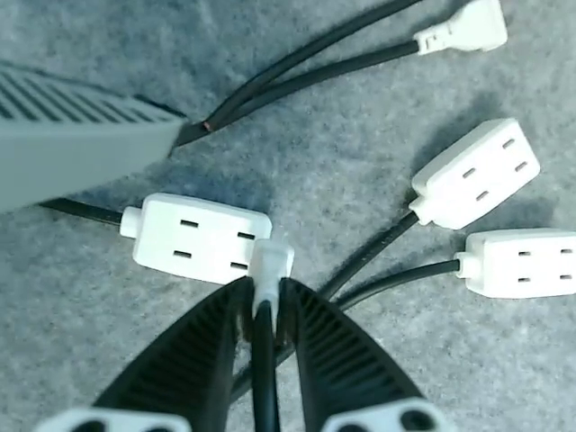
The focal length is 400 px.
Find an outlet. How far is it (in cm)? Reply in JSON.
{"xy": [193, 236], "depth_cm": 16.1}
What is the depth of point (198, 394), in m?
0.085
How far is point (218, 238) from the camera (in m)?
0.163
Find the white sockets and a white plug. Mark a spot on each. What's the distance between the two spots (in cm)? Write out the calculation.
White sockets: pixel (476, 172), depth ≈ 17.9 cm
White plug: pixel (271, 263), depth ≈ 14.0 cm
Gap in the image plane ≈ 9.5 cm
Depth gap = 17.9 − 14.0 = 3.9 cm
Total distance = √(gap in the image plane² + depth gap²) = √(9.5² + 3.9²) = 10.3 cm
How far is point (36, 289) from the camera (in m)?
0.166
